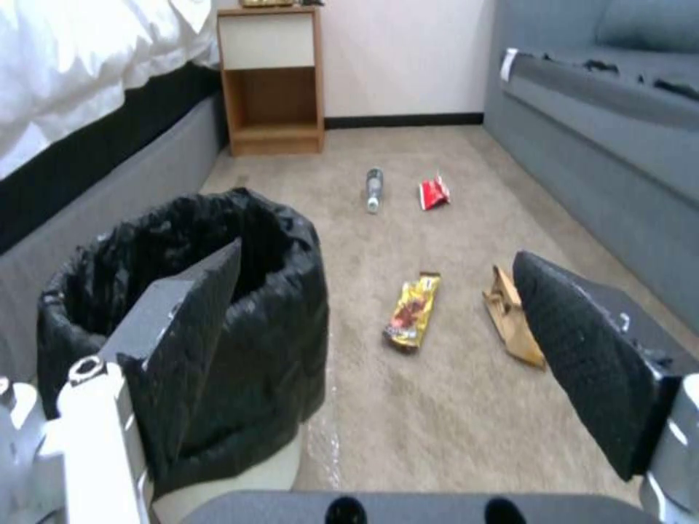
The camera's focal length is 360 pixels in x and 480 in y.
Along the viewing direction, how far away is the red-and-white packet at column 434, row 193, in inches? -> It's roughly 45.3 in from the lens.
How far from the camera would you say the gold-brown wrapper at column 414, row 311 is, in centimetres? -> Maybe 74.6 cm.
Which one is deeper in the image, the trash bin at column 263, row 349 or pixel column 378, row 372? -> Probably pixel column 378, row 372.
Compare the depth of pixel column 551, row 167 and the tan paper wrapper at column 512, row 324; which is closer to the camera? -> the tan paper wrapper at column 512, row 324
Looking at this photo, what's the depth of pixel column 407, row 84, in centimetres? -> The depth is 177.5 cm.
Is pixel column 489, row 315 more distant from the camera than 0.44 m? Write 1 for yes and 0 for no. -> 1
